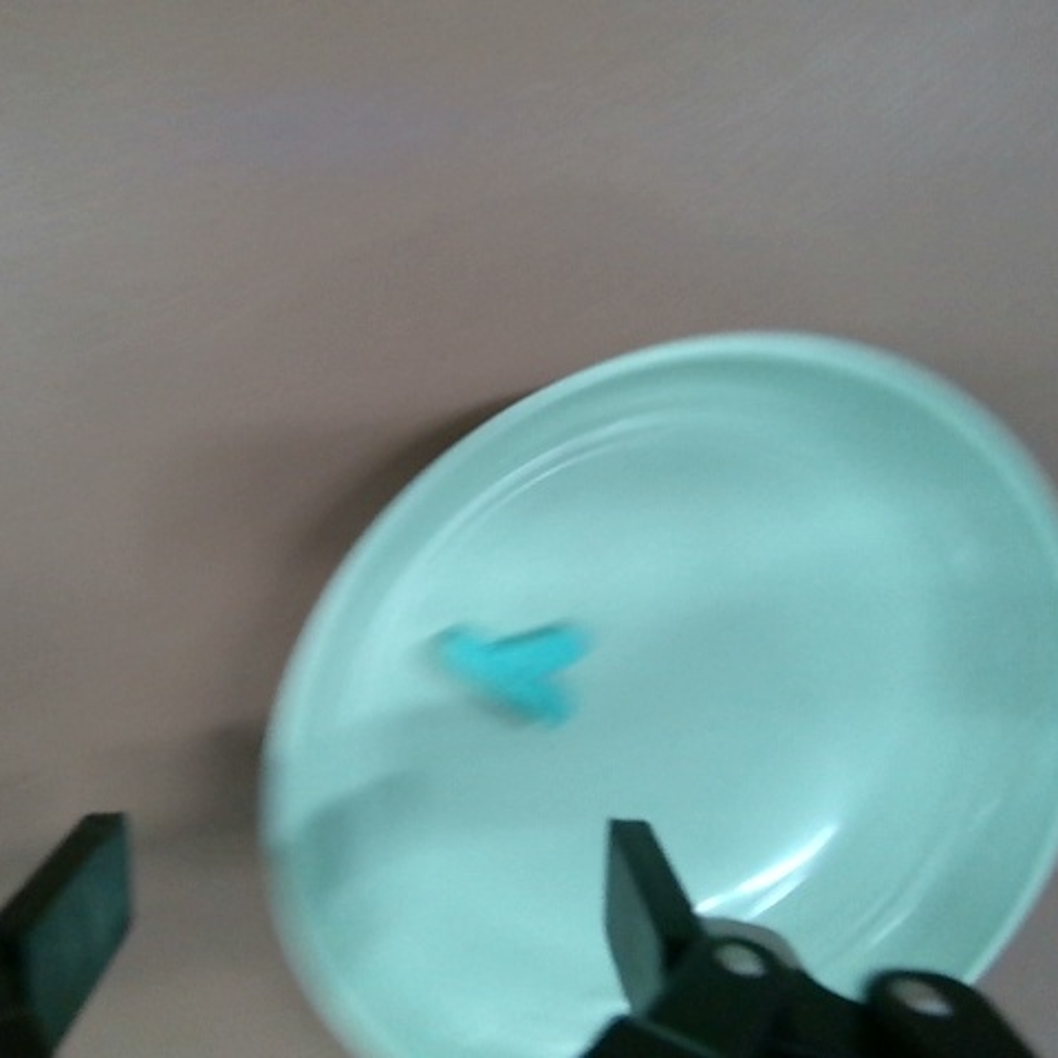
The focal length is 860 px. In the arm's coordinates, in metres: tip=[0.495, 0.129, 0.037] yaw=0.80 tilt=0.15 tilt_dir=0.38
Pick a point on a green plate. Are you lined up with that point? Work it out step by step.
Green plate: at (814, 571)
Going straight down, the gripper lands at: (362, 771)
Gap right in the image ≈ 0.112 m
Gap up in the image ≈ 0.040 m
Image right, in the arm's axes = (cos(yaw), sin(yaw)) = (cos(0.80), sin(0.80)) = (0.697, 0.717)
Image up, in the arm's axes = (-sin(yaw), cos(yaw)) = (-0.717, 0.697)
Move = gap right × image right + gap up × image up = 0.112 × (0.697, 0.717) + 0.040 × (-0.717, 0.697) = (0.049, 0.108) m
New position = tip + move = (0.495, 0.129) + (0.049, 0.108) = (0.544, 0.237) m
Distance to move = √(0.049² + 0.108²) = 0.119 m
Lined up (within 0.02 m)? 0.119 ≥ 0.02, so no
